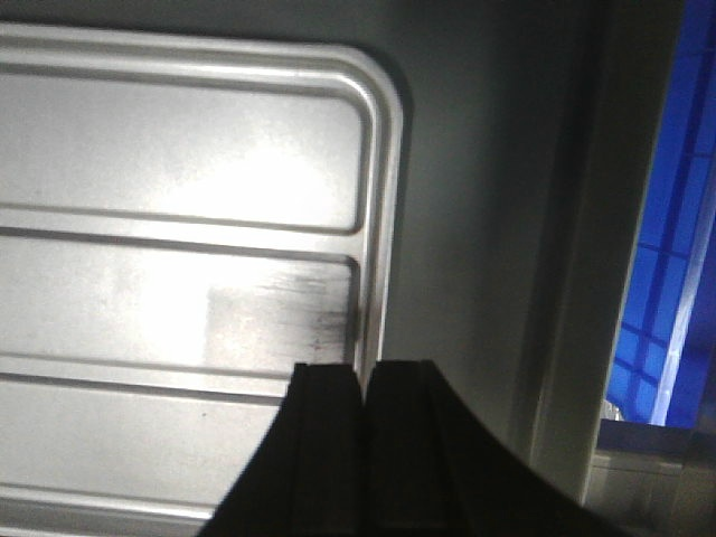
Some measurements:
Comparing how far the spot at (111, 153) and the spot at (479, 505) are from the camera, the nearer is the spot at (479, 505).
Comparing how far the spot at (468, 57) and the spot at (64, 405) are from the camera, the nearer is the spot at (468, 57).
Comparing how far the spot at (521, 124) and the spot at (6, 481) are from the camera, the nearer is the spot at (521, 124).
The distance from the spot at (6, 481) to the spot at (521, 124) is 19.9 cm.
Looking through the camera, the spot at (355, 196) is about 15.7 cm away.
